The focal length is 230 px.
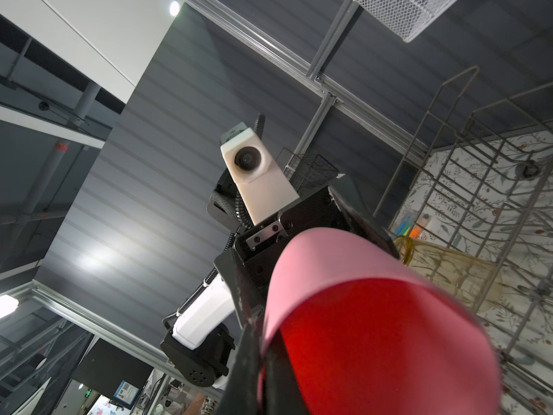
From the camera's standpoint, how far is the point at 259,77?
30.27 inches

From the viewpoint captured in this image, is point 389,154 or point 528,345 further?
point 389,154

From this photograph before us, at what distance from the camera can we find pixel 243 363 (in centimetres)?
7.1

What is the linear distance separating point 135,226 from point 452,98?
960mm

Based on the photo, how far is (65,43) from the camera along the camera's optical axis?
1.502 m

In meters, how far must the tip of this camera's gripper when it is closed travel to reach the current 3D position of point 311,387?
0.044

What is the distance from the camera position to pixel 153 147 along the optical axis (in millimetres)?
732

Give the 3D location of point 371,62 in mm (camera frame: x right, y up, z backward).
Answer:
(247, 357, -620)

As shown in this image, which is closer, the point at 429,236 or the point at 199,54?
the point at 429,236

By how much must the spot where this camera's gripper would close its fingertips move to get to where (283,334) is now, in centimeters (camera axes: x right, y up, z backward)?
(1.0, -1.4, -2.8)

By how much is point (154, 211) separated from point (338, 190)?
0.722 m

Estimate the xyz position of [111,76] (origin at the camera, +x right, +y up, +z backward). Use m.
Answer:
(-1.479, 1.096, -1.972)

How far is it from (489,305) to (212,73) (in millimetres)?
861

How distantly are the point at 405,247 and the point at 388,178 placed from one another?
0.521m

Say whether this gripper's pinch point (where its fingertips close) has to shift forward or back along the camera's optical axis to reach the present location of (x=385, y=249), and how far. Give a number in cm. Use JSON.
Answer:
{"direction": "forward", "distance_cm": 4.8}

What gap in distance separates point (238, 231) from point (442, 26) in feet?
1.735

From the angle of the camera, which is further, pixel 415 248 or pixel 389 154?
pixel 389 154

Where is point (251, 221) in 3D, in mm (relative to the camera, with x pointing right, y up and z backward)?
(-32, -16, -284)

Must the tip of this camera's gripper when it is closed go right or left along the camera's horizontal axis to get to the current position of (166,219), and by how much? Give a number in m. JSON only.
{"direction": "left", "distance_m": 0.360}

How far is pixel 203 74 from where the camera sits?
742 mm

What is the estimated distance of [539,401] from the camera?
329 mm

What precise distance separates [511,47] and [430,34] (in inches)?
5.16

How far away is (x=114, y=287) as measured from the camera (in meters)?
0.746

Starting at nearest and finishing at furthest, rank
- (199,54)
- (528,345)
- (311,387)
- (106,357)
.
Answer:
(311,387) → (528,345) → (199,54) → (106,357)

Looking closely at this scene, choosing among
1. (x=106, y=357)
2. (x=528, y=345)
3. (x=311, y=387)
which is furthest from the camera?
(x=106, y=357)

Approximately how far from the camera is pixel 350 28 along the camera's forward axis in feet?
1.827

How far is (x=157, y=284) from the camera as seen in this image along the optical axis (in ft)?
2.510
